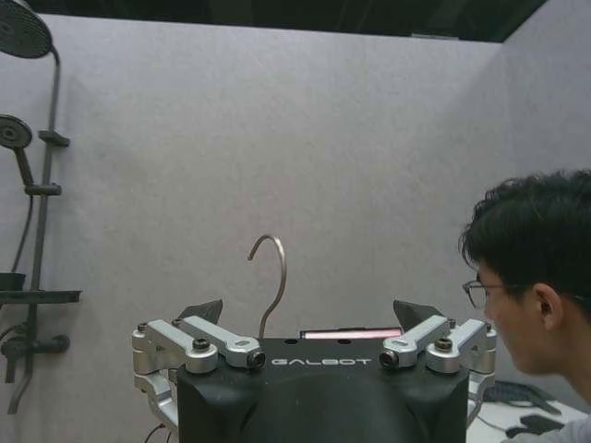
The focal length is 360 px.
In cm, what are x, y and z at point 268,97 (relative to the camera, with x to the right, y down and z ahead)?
(-9.0, -49.7, 142.0)

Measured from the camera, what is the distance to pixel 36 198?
126.4 cm

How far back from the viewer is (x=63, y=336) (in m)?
1.212

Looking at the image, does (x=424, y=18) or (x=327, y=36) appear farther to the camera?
(x=424, y=18)

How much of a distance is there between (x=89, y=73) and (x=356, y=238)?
119.4cm

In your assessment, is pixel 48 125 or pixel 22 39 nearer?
pixel 22 39

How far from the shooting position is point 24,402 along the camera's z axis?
1180 mm

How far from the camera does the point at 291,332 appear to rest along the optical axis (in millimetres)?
1296

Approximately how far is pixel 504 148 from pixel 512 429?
105.5 cm

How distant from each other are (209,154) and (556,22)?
1.366m

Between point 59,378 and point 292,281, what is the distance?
0.848 meters

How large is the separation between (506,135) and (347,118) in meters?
0.678

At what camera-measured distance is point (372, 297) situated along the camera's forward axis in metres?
1.345

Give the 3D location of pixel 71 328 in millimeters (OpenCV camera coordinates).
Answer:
(-751, 358, 1228)

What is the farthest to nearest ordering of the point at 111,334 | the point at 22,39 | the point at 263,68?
the point at 263,68
the point at 111,334
the point at 22,39

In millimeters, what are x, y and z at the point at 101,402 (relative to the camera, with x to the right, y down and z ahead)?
(-637, 601, 1202)

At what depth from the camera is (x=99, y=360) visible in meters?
1.221

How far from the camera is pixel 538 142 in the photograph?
136.6 cm

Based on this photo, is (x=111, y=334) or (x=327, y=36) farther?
(x=327, y=36)

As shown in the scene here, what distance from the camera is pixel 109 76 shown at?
1.369m

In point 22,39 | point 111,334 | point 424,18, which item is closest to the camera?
point 22,39

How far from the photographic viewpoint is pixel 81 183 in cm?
130.2

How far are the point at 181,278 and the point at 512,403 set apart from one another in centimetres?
117.8
